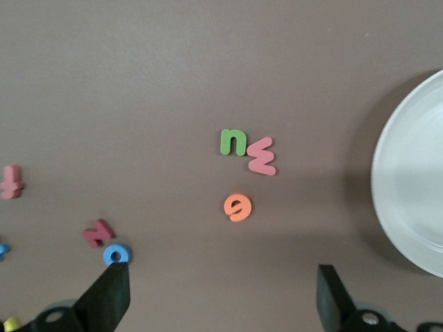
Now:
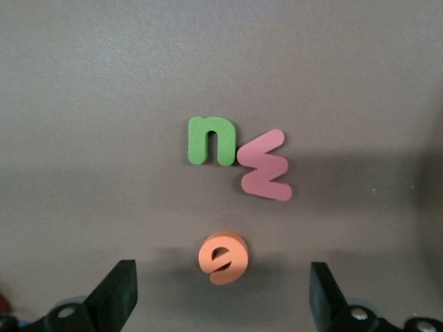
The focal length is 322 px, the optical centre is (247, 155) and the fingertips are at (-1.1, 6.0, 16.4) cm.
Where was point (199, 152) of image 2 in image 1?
[226, 148]
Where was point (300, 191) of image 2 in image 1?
[280, 170]
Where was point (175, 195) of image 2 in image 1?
[211, 171]
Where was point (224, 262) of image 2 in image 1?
[238, 209]
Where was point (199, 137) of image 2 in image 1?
[227, 140]
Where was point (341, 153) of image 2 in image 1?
[303, 150]
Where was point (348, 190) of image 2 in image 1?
[306, 170]
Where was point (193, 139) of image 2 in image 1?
[223, 141]
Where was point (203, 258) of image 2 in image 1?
[226, 206]
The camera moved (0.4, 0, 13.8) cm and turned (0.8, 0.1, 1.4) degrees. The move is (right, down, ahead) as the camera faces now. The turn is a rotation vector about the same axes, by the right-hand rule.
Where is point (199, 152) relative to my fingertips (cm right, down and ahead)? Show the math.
Same point in image 1: (226, 148)
Lens distortion: small
With the camera's turn undone = (226, 148) rotated by (-0.8, -0.1, -1.4) degrees = (225, 153)
Shift in x = 225 - 199 = 26 px
Pixels from centre = 225 - 247 = -22 px
Depth = (focal length × move right - pixels from centre × move ahead) / shift = (322 × 0.4 - (-22) × 13.8) / 26 = (128.8 - (-303.6)) / 26 = 432.4 / 26 = 16.6 cm
Right of the camera = (x - centre x) × depth / focal length = (199 - 247) × 16.6 / 322 = -2.5 cm
Down from the camera = (y - centre y) × depth / focal length = (152 - 155) × 16.6 / 322 = -0.2 cm
Offset = (right, down, depth) - fingertips = (-2.5, -0.2, 16.6) - (-1.1, 6.0, 16.4) = (-1.4, -6.2, 0.2) cm
Between the fingers? no
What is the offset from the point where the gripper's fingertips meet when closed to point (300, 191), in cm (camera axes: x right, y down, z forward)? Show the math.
Same point in image 1: (280, 170)
Lens distortion: small
With the camera's turn undone = (280, 170) rotated by (-0.8, -0.1, -1.4) degrees = (280, 174)
Shift in x = 280 - 300 = -20 px
Pixels from centre = 280 - 247 = 33 px
Depth = (focal length × move right - pixels from centre × move ahead) / shift = (322 × 0.4 - 33 × 13.8) / (-20) = (128.8 - 455.4) / (-20) = -326.6 / (-20) = 16.3 cm
Right of the camera = (x - centre x) × depth / focal length = (300 - 247) × 16.3 / 322 = 2.7 cm
Down from the camera = (y - centre y) × depth / focal length = (191 - 155) × 16.3 / 322 = 1.8 cm
Offset = (right, down, depth) - fingertips = (2.7, 1.8, 16.3) - (-1.1, 6.0, 16.4) = (3.8, -4.2, -0.1) cm
Between the fingers? no
